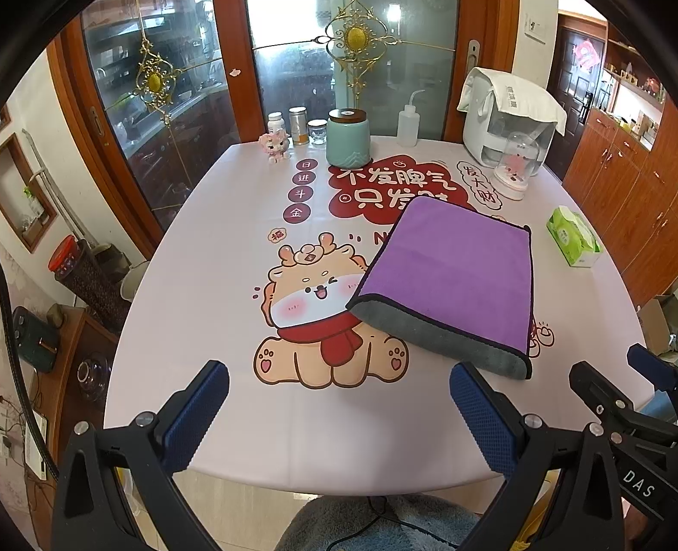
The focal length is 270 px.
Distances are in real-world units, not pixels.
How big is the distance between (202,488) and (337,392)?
970 millimetres

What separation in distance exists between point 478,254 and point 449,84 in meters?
0.613

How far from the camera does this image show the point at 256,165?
0.666 metres

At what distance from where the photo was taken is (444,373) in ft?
1.061

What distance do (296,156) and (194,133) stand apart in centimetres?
50.6

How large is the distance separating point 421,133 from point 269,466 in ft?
3.225

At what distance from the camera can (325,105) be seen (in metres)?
0.725

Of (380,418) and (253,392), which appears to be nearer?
(380,418)

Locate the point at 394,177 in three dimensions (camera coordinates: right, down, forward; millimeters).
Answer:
(135, -239, 604)

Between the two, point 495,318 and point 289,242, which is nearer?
point 495,318

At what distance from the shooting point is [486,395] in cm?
7.9

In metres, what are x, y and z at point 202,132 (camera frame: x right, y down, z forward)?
(-0.520, -0.561, 0.816)

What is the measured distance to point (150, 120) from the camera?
719 millimetres

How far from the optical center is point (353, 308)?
0.365 m

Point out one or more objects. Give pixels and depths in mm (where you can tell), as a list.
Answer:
- pink table (218, 255): 466 mm
- squeeze bottle (408, 124): 662 mm
- purple towel (454, 272): 419 mm
- glass dome (517, 167)
- green tissue pack (573, 236)
- pink figurine (275, 146): 639 mm

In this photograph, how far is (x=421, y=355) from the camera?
34.1cm

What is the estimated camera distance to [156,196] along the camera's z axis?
102.6 centimetres

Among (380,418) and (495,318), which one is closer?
(380,418)
